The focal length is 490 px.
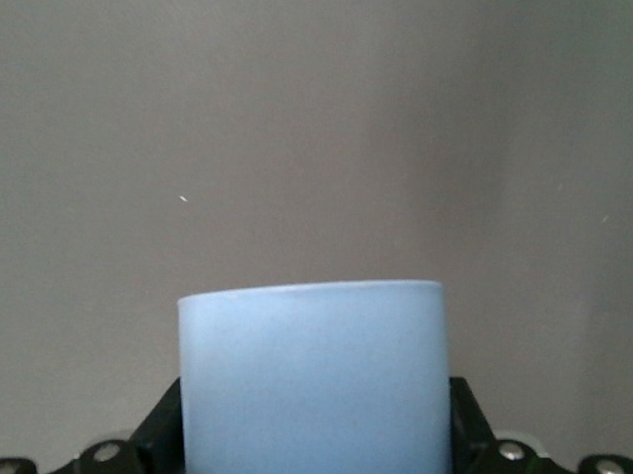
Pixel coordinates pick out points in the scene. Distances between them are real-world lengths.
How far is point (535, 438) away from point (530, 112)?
271mm

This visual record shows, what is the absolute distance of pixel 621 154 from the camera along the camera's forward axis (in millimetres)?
387

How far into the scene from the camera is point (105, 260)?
38.5 centimetres

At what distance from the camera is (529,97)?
1.254 feet

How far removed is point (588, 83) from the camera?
38.2 cm

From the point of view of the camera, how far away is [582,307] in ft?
1.293

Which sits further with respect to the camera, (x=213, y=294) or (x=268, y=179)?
(x=268, y=179)

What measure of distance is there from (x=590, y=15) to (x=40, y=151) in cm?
44.8

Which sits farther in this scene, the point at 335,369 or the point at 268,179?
the point at 268,179

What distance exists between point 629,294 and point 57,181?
47.1 cm

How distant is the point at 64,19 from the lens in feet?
1.219

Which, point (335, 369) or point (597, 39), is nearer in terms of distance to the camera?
point (335, 369)

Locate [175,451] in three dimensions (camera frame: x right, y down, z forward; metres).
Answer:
(-0.038, 0.058, 0.135)

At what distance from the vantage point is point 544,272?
15.42 inches

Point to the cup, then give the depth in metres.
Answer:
(313,410), 0.105 metres

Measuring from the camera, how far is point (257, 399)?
10.9 cm

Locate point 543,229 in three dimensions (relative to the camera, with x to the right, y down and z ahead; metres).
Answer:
(0.186, -0.006, 0.389)

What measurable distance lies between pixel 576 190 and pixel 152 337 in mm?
362
